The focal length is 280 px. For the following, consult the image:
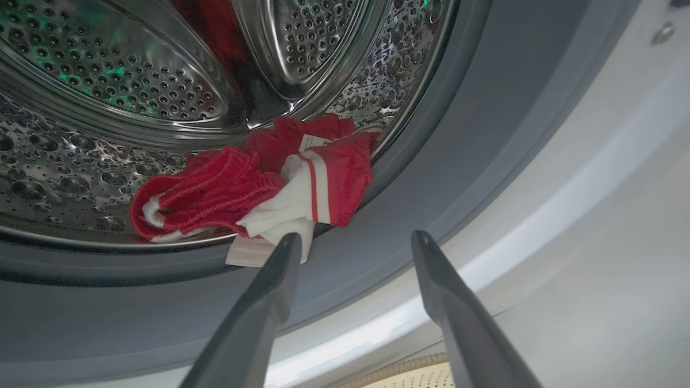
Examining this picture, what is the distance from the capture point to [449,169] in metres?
0.13

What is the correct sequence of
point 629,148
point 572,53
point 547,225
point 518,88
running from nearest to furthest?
point 572,53 → point 518,88 → point 629,148 → point 547,225

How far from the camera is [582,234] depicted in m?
0.16

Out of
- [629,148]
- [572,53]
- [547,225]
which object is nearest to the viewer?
[572,53]

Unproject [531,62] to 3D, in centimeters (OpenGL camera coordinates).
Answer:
(6.1, 4.3, -8.9)

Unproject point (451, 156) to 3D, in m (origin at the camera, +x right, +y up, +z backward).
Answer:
(0.049, 0.017, -0.130)

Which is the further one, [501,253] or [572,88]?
[501,253]

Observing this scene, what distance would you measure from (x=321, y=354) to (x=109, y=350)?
0.13 m

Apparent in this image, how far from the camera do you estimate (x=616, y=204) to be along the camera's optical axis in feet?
0.48

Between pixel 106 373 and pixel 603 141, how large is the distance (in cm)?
25.7

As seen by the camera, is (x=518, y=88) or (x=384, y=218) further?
(x=384, y=218)

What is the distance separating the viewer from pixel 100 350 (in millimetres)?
140

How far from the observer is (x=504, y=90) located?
0.10 meters

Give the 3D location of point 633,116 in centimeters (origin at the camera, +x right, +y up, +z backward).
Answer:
(12.1, 3.3, -11.1)

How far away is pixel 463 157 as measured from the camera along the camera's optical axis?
0.12m

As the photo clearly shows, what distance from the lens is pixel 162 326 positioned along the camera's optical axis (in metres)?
0.16

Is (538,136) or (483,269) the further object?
(483,269)

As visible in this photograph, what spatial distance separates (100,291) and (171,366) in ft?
0.21

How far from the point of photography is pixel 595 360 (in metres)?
0.37

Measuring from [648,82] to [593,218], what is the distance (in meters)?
0.08

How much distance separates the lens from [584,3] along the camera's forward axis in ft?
0.23

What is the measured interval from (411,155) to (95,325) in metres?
0.19

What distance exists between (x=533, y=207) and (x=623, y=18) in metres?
0.11
